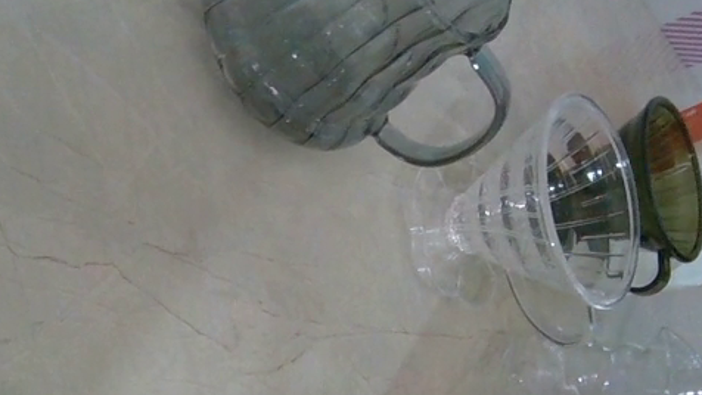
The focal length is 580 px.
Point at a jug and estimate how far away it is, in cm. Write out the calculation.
Pixel: (329, 16)
Edges: (211, 44), (485, 44)
Apparent size = 485 - 211 = 274 px
Physical size: about 10.5 cm
Distance from the camera = focal length * physical size / apparent size = 580 * 10.5 / 274 = 22.2 cm
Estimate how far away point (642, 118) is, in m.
0.339
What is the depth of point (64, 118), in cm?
20.4
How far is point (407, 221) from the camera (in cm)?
31.8
